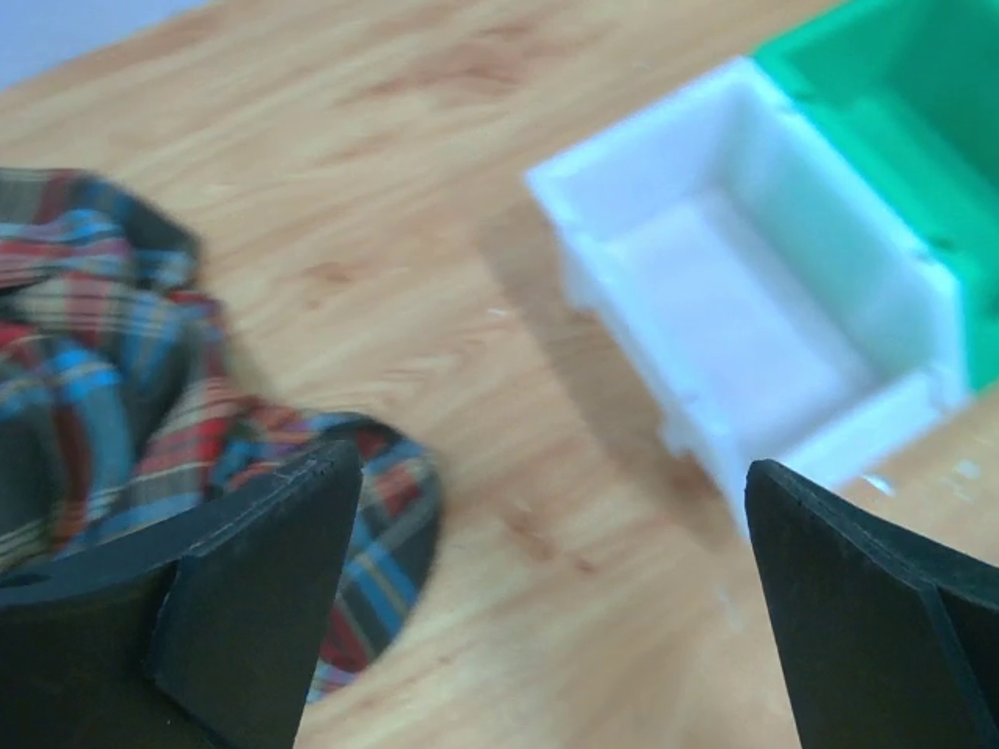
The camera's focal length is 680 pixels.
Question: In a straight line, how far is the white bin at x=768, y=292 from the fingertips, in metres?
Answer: around 0.241 m

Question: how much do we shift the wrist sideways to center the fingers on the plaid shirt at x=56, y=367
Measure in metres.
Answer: left by 0.219 m

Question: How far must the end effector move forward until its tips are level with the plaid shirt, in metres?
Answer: around 0.106 m

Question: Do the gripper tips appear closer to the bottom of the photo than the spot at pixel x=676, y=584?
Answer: no

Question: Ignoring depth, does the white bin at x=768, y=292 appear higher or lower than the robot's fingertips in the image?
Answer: higher

